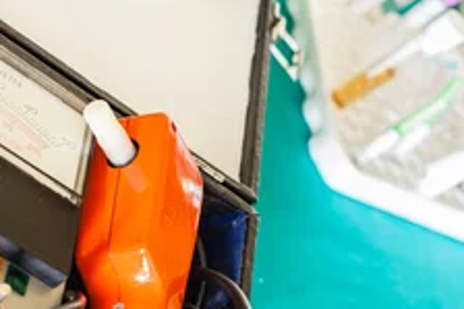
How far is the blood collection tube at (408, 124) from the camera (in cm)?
117.3
